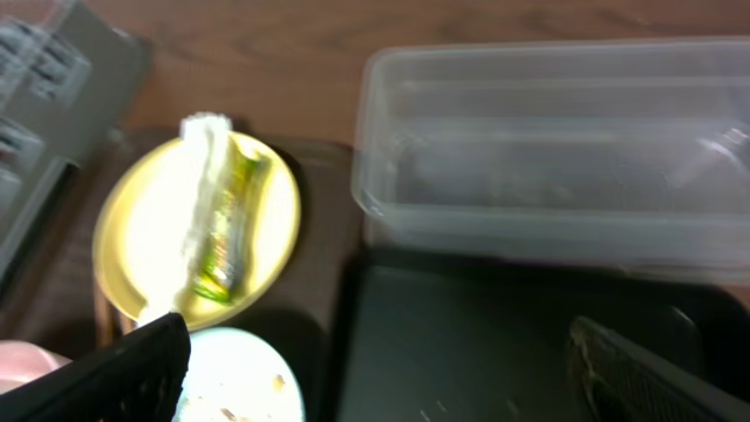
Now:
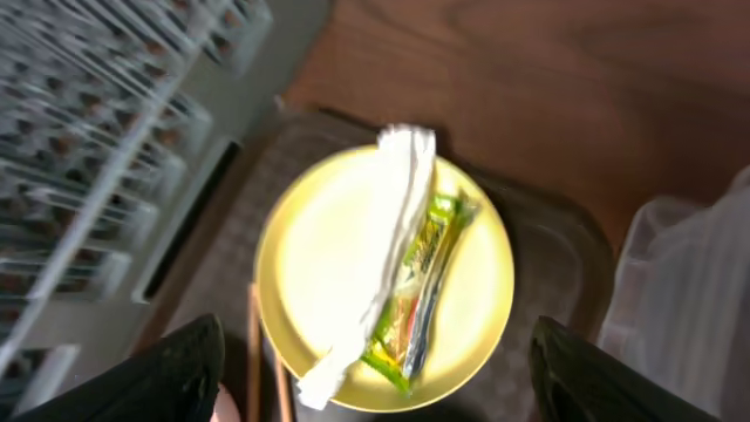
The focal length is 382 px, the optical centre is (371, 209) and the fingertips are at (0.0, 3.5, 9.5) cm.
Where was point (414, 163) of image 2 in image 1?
[211, 137]
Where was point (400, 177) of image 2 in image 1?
[201, 148]
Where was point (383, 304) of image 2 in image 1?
[203, 243]
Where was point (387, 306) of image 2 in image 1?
[208, 246]
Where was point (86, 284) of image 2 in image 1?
out of view
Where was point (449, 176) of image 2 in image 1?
[245, 143]
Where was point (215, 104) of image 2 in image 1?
[44, 130]
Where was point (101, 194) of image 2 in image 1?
out of view
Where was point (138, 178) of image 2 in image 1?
out of view
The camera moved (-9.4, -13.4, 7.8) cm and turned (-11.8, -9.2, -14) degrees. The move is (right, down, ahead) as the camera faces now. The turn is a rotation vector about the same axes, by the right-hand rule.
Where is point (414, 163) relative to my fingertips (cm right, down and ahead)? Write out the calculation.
Match in image 1: (211, 137)
Lens distortion: small
With the camera's turn undone = (211, 137) rotated by (11.8, 9.2, 14) degrees = (302, 27)
Parallax in y = 27 - 163 = -136 px
Pixels from centre = 27 - 209 = -182 px
Depth = (focal length · move down - pixels from centre · move ahead) / parallax = (382 · (-13.4) - (-182) · 7.8) / (-136) = (-5118.8 - (-1419.6)) / (-136) = -3699.2 / (-136) = 27.2 cm
Right of the camera = (x - centre x) · depth / focal length = (414 - 371) · 27.2 / 382 = 3.1 cm
Down from the camera = (y - centre y) · depth / focal length = (163 - 209) · 27.2 / 382 = -3.3 cm
Offset = (right, down, depth) - fingertips = (3.1, -3.3, 27.2) - (0.0, 3.5, 9.5) = (3.1, -6.8, 17.7) cm
Between the fingers? no
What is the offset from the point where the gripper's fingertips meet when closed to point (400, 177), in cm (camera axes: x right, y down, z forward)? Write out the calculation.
Match in image 1: (201, 148)
Lens distortion: small
With the camera's turn undone = (201, 148) rotated by (11.8, 9.2, 14) degrees = (291, 36)
Parallax in y = 36 - 177 = -141 px
Pixels from centre = 36 - 209 = -173 px
Depth = (focal length · move down - pixels from centre · move ahead) / parallax = (382 · (-13.4) - (-173) · 7.8) / (-141) = (-5118.8 - (-1349.4)) / (-141) = -3769.4 / (-141) = 26.7 cm
Right of the camera = (x - centre x) · depth / focal length = (400 - 371) · 26.7 / 382 = 2.0 cm
Down from the camera = (y - centre y) · depth / focal length = (177 - 209) · 26.7 / 382 = -2.2 cm
Offset = (right, down, depth) - fingertips = (2.0, -2.2, 26.7) - (0.0, 3.5, 9.5) = (2.0, -5.7, 17.2) cm
Between the fingers? no
